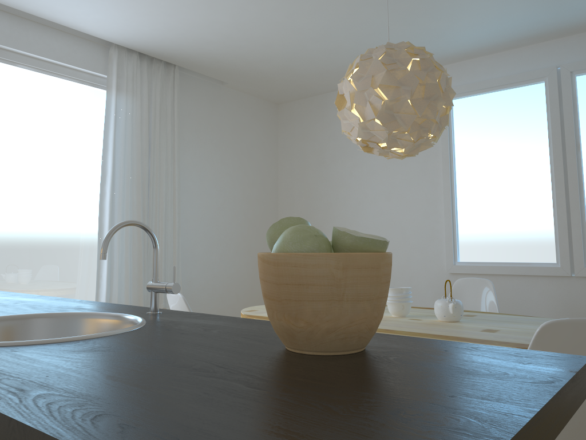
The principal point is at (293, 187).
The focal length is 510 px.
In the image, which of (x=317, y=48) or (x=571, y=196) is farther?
(x=317, y=48)

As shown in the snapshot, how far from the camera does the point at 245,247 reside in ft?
16.6

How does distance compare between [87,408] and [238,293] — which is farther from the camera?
[238,293]

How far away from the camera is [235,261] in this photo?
4.94 m

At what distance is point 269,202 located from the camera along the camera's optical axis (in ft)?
17.7

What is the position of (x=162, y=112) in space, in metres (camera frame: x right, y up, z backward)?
(-1.12, 0.64, -4.32)

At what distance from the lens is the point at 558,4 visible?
336cm

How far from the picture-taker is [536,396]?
0.51 metres

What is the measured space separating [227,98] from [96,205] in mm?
1735

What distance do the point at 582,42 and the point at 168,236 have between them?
11.8 ft

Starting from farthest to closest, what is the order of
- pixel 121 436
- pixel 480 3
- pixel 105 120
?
1. pixel 105 120
2. pixel 480 3
3. pixel 121 436

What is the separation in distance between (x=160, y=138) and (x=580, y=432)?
4028 mm

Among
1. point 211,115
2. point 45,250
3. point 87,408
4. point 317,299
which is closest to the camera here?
point 87,408

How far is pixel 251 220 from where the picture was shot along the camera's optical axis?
5.16 metres

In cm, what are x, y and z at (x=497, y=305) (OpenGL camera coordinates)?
(134, -76, -331)

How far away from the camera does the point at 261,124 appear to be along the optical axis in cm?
541

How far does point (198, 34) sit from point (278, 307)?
11.2 feet

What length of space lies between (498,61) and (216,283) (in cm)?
314

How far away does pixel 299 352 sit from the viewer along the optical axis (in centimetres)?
72

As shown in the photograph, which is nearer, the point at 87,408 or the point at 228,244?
the point at 87,408

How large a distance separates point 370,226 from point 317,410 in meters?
4.38

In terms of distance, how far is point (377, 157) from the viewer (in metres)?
4.80

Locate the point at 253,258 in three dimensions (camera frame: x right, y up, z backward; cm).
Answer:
(-40, -72, -515)
